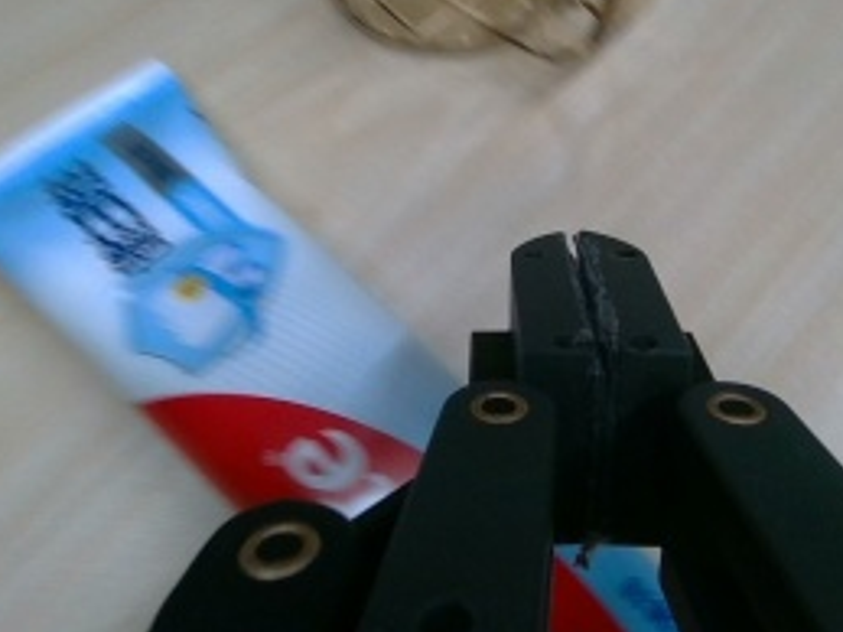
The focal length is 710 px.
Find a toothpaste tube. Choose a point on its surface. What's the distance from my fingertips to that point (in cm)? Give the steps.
Where the fingertips would meet: at (571, 291), depth ≈ 11.4 cm
Toothpaste tube: at (288, 382), depth ≈ 14.4 cm
Forward = object depth - fingertip depth = 14.4 - 11.4 = 3.0 cm
Right of the fingertips ≈ -5.5 cm
Down from the fingertips ≈ 2.1 cm
Distance = √(forward² + right² + down²) = √(3.0² + (-5.5)² + 2.1²) = 6.6 cm
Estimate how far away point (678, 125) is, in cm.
18.2
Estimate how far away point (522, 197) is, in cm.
17.0
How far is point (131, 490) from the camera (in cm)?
13.6
